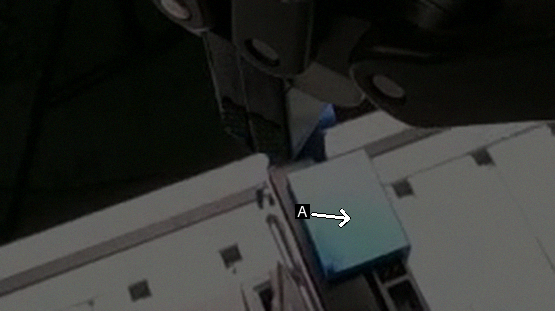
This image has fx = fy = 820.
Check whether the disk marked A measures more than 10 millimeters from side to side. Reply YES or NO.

YES

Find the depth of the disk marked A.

187 millimeters

